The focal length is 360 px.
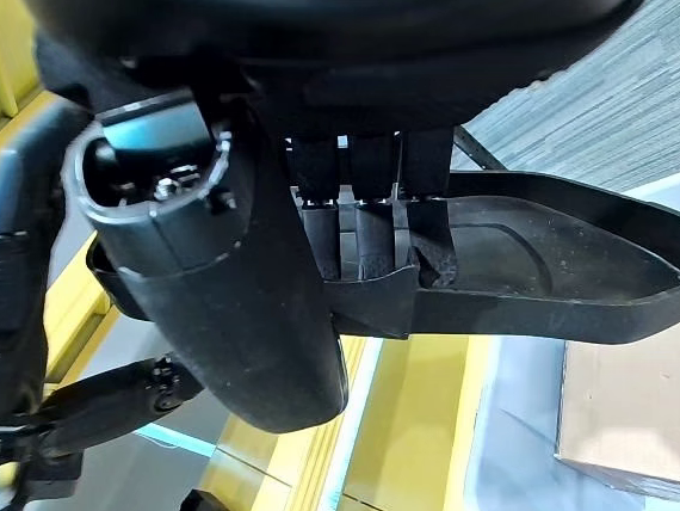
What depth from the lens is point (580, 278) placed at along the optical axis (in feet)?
0.512

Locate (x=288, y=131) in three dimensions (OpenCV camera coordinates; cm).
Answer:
(-1.1, -2.6, 7.5)

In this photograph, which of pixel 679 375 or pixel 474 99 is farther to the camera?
pixel 679 375

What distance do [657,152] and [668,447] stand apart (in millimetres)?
959

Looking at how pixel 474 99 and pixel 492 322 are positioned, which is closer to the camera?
pixel 474 99

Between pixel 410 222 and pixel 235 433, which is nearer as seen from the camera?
pixel 410 222

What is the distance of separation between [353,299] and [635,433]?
47.9cm

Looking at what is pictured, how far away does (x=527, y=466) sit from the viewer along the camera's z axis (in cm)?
42.6

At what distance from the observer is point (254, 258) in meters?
0.064

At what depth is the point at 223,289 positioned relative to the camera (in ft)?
0.208

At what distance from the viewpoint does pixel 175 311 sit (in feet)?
0.210

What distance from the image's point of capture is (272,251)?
0.067 metres

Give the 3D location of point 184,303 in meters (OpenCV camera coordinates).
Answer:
(-0.028, 0.009, 0.063)

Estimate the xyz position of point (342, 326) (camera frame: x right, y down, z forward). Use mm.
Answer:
(1, 21, 107)

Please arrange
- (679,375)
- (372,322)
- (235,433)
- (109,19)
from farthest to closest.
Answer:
1. (235,433)
2. (679,375)
3. (372,322)
4. (109,19)

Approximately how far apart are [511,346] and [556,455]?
0.455ft

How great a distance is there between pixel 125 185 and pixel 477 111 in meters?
0.067

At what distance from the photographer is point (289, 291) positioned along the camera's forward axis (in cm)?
7.3

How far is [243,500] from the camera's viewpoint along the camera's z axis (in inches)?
23.96

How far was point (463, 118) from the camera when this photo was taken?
0.257 feet

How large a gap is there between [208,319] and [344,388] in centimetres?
5.1

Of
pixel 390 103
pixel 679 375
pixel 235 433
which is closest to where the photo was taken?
pixel 390 103

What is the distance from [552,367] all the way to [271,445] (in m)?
0.498
